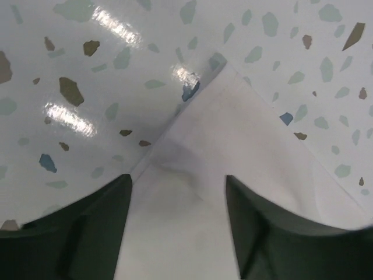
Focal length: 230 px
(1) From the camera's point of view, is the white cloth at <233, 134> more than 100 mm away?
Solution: yes
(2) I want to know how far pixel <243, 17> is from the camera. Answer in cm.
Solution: 16.8 cm
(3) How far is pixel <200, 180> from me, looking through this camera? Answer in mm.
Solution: 196 mm
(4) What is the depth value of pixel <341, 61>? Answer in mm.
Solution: 194 mm
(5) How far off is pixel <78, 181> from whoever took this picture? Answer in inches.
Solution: 6.9 in
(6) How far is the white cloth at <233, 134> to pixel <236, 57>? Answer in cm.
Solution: 6.1 cm
